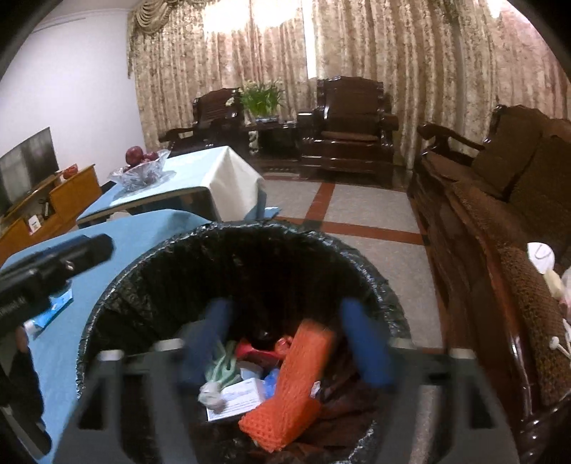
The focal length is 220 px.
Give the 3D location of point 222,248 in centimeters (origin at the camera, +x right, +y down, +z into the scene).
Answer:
(-8.8, 0.9, 29.6)

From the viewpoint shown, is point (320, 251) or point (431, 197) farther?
point (431, 197)

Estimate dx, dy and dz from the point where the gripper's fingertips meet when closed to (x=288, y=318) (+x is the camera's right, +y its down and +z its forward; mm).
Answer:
(3, 81, 197)

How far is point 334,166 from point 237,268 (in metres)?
1.63

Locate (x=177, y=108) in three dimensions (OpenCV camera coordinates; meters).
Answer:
(-1.649, -2.053, 2.599)

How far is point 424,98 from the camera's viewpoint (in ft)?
5.36

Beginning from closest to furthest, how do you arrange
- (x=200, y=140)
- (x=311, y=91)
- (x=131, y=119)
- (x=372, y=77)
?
(x=372, y=77) → (x=311, y=91) → (x=200, y=140) → (x=131, y=119)

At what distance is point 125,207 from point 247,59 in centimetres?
253.2

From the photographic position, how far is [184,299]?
0.983 ft

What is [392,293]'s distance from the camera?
0.18 m

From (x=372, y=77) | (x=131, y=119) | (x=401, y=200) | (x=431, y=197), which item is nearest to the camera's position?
(x=431, y=197)

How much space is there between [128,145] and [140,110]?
2.284ft

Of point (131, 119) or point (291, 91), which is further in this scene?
point (131, 119)

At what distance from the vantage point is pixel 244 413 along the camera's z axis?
0.25m

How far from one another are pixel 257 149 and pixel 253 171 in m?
1.40

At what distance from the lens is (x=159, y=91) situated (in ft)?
8.10

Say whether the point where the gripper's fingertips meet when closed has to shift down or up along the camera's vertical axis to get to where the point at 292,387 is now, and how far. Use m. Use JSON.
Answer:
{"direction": "down", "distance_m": 0.146}

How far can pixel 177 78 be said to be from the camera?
2286 mm

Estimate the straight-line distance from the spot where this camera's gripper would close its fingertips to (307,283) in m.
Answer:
0.15

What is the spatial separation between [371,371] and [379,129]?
2224mm

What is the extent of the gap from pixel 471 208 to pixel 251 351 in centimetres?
88.3

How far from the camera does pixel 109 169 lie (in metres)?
2.53

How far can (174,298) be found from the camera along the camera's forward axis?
286mm

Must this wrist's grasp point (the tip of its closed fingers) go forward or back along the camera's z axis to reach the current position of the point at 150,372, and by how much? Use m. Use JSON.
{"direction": "back", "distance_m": 0.074}

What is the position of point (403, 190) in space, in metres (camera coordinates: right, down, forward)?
(0.989, -0.439, 1.615)

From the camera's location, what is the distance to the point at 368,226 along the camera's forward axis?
122.3cm
